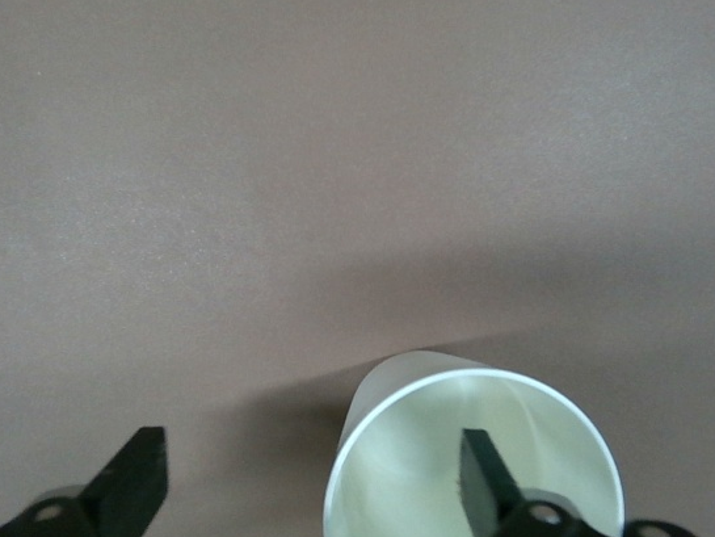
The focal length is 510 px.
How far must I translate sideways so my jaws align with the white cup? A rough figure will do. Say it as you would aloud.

Right three centimetres.

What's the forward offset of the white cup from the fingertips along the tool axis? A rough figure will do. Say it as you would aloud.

Two centimetres.

